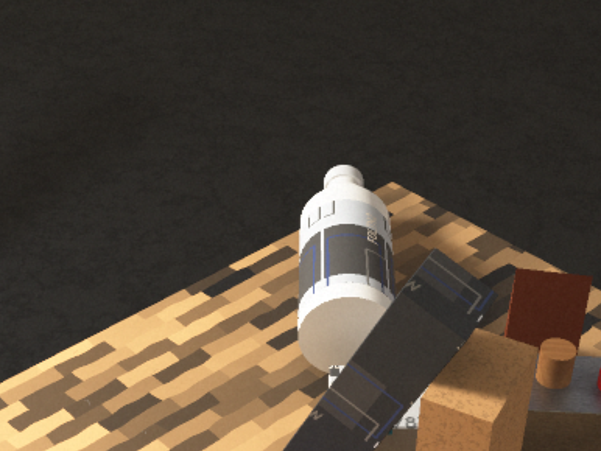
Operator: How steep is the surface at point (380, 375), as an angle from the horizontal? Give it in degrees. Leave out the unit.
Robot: 90
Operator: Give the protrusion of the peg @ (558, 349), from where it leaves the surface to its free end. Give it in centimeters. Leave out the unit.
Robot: 2.1
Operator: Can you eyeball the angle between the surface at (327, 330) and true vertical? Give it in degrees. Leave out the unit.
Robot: 0
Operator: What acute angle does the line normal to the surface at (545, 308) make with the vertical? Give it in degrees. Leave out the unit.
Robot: 90
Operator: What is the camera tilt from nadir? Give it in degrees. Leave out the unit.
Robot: 57
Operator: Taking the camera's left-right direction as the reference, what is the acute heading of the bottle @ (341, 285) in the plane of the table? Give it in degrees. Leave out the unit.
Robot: 89
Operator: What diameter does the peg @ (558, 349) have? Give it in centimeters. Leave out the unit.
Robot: 2.0
